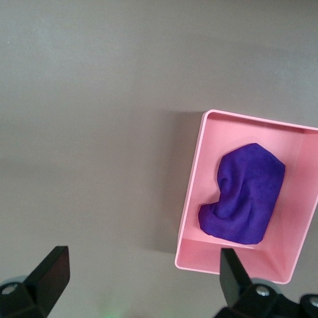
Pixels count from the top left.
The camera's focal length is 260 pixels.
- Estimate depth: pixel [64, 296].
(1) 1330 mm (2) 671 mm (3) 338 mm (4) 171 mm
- (2)
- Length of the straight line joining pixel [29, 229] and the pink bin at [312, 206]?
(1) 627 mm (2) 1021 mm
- (1)
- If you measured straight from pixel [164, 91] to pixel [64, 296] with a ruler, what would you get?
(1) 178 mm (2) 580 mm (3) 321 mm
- (2)
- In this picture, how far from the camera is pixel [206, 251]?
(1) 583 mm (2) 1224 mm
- (1)
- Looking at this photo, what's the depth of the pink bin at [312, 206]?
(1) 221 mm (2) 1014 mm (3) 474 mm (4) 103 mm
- (3)
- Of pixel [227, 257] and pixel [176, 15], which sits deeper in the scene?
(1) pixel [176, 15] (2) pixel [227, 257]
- (1)
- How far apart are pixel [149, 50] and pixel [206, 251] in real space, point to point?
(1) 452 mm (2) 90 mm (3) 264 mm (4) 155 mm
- (1)
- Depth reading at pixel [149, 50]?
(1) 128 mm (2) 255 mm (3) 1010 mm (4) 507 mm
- (4)
